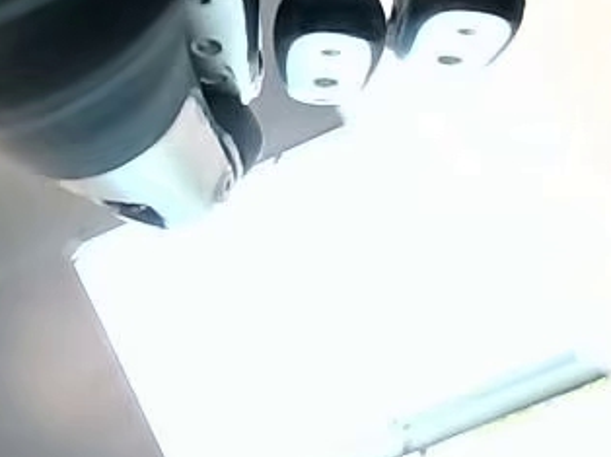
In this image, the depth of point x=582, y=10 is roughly 22 centimetres.
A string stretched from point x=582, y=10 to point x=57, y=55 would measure 22 centimetres.
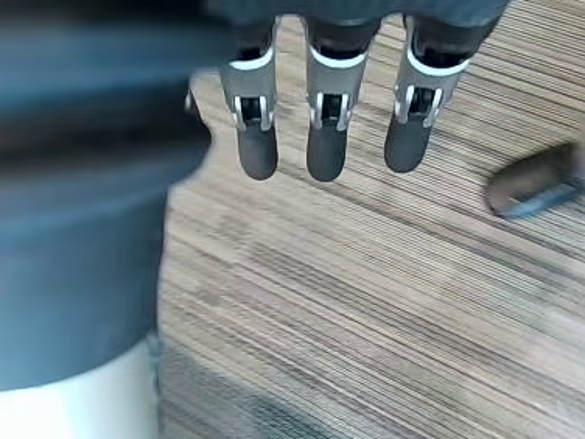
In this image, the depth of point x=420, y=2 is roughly 8 centimetres.
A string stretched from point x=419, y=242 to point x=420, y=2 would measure 53 centimetres.
